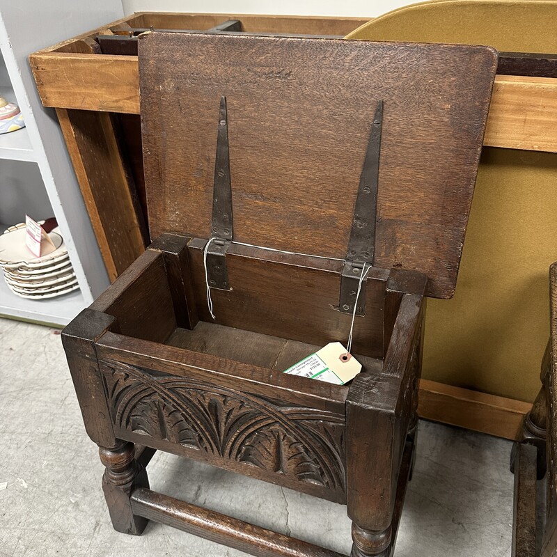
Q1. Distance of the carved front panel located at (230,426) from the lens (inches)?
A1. 40.5

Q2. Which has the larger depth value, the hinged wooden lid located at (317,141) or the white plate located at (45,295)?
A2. white plate

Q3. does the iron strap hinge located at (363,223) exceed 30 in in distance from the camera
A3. Yep.

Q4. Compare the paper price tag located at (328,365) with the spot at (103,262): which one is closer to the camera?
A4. paper price tag located at (328,365)

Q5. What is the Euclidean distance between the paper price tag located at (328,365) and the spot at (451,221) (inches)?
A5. 10.1

